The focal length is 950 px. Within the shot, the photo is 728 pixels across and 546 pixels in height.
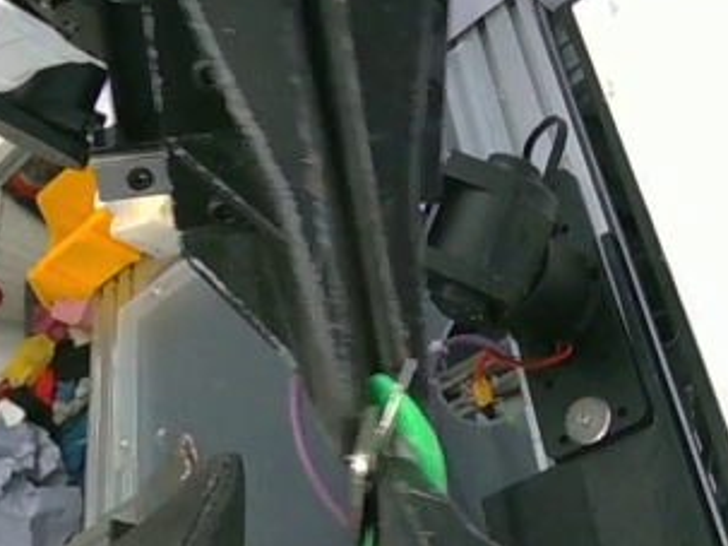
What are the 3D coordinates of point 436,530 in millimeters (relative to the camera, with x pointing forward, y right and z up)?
(106, 8, -29)

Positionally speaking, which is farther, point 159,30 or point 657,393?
point 657,393

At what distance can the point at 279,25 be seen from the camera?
158mm

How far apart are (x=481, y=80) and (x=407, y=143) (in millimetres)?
639

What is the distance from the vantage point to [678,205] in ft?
1.965

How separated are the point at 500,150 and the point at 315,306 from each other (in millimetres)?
596

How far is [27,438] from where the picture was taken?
2.485 metres

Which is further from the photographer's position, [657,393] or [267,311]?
[657,393]

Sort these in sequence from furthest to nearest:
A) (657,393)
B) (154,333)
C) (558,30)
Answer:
(154,333), (558,30), (657,393)

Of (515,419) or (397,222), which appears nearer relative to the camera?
(397,222)

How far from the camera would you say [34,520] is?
2.356 m

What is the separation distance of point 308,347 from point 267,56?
0.048m

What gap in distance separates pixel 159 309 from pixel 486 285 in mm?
538

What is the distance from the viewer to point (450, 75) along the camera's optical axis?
31.75 inches

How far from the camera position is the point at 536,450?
592 millimetres

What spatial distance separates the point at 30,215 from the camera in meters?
2.887

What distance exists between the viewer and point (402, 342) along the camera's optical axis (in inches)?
5.85

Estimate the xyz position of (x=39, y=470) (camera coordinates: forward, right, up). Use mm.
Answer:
(2447, -863, -523)

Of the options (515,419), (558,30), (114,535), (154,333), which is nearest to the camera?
(515,419)

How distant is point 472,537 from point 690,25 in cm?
61.6

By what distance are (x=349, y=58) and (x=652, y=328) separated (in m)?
0.459

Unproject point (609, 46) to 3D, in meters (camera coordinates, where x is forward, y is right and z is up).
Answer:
(0.698, 0.175, 0.160)

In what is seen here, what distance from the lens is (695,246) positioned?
578 mm
